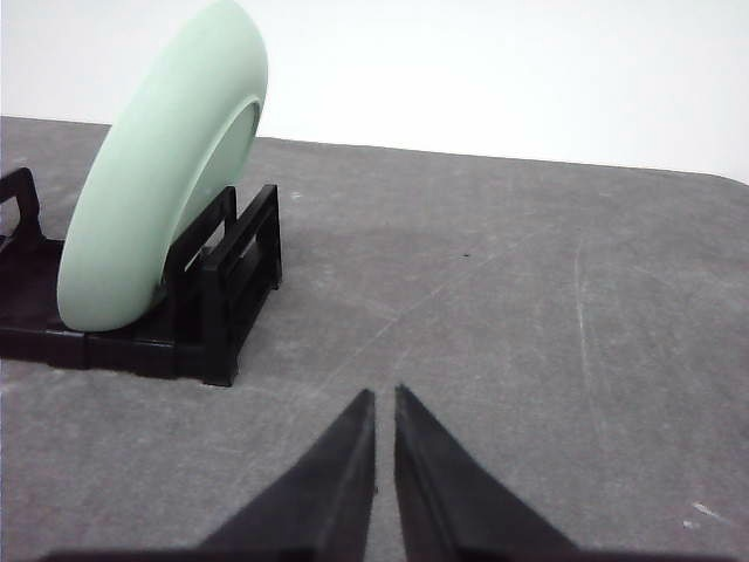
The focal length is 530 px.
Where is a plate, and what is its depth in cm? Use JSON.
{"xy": [178, 143], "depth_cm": 22.8}
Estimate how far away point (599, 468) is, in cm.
27.1
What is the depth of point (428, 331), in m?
0.362
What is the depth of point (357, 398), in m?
0.117
